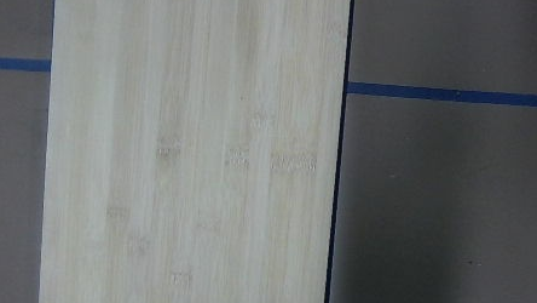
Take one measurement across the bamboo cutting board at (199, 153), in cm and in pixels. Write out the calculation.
True size ≈ 24.4 cm
Edges: (47, 142), (335, 164)
Apparent size = √((335 − 47)² + (164 − 142)²) = 289 px
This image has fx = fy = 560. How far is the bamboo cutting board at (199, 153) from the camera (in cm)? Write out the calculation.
Distance from the camera = focal length × true size ÷ apparent size = 560 × 24.4 ÷ 289 = 47.3 cm
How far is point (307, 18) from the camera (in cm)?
47.1
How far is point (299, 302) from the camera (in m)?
0.486
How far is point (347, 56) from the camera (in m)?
0.479
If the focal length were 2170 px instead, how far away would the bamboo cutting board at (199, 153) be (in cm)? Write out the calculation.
Distance from the camera = focal length × true size ÷ apparent size = 2170 × 24.4 ÷ 289 = 183.2 cm
